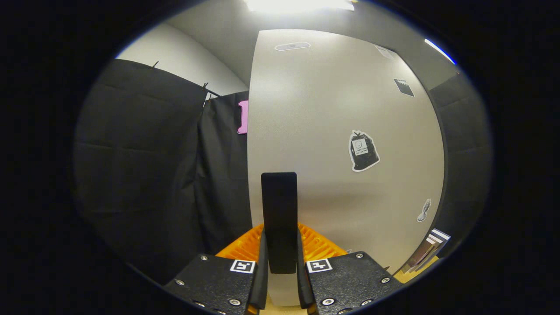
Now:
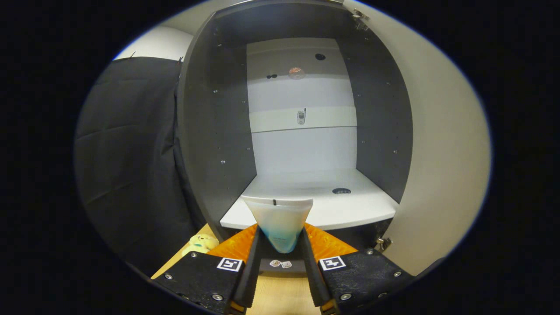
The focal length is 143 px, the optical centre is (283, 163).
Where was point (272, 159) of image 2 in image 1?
hidden
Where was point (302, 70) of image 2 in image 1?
hidden
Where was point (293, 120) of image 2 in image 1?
hidden
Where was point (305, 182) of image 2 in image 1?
hidden
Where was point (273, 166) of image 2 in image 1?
hidden
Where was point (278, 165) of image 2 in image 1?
hidden
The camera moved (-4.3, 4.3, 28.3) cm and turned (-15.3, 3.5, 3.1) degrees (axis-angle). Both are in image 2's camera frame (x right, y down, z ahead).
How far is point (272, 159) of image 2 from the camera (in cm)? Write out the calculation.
In image 1: hidden, so can't triangulate
Depth: about 46.4 cm
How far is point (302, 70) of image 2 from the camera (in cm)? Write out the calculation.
In image 1: hidden, so can't triangulate
Depth: about 37.6 cm
